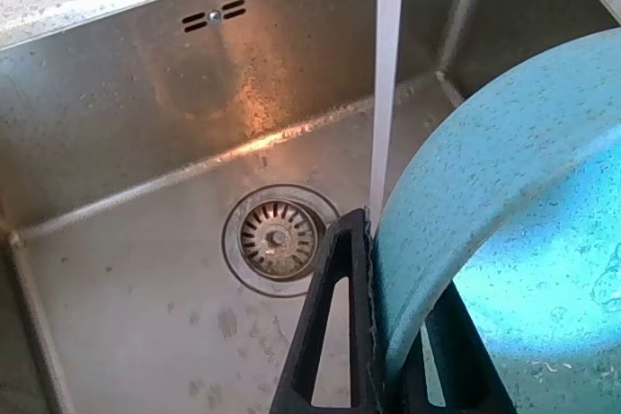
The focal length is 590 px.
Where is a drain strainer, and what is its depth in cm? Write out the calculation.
Location: (280, 217)
Edges: (252, 288), (295, 186)
Size in pixels = √((295 - 252)² + (288 - 186)²) = 111 px
Physical size ≈ 11.5 cm
Distance from the camera = focal length · physical size / size in pixels = 590 · 11.5 / 111 = 61.1 cm
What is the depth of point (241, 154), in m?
0.61
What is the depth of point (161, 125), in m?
0.53
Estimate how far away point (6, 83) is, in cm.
42.8
